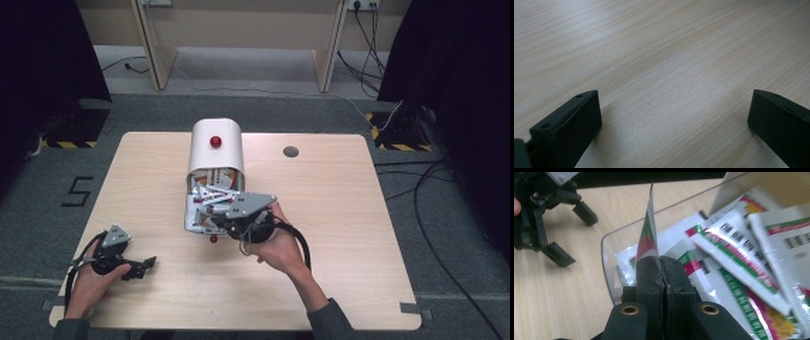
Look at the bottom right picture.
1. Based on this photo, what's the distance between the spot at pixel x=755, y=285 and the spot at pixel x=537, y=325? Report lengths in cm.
22.0 cm
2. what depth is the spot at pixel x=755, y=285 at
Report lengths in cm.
13.5 cm
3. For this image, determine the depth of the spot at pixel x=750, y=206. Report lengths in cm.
16.8 cm
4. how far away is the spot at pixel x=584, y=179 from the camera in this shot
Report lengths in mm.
458 mm
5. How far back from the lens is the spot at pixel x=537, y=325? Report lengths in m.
0.226 m
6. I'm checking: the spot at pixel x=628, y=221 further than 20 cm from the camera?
yes
